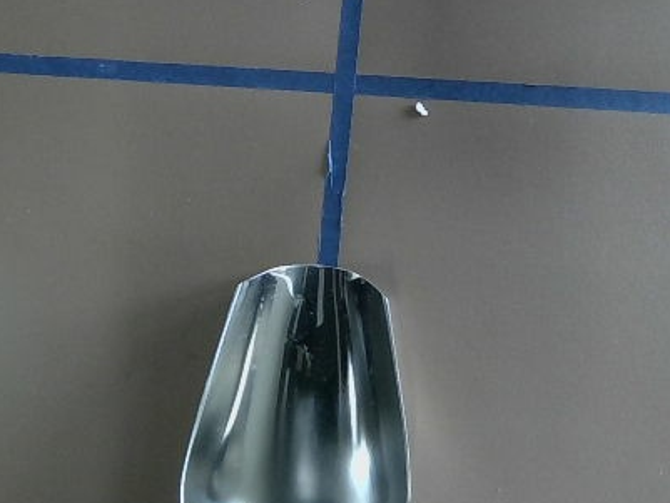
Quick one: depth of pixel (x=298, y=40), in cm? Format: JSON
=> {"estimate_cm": 37.9}
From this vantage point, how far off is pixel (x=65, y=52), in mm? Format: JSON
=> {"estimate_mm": 391}
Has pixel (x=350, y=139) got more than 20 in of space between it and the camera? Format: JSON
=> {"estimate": false}
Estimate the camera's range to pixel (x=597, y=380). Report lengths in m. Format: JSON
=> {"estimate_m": 0.357}
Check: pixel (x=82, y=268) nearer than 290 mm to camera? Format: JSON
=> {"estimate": false}
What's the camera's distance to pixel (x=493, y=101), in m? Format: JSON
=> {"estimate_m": 0.367}
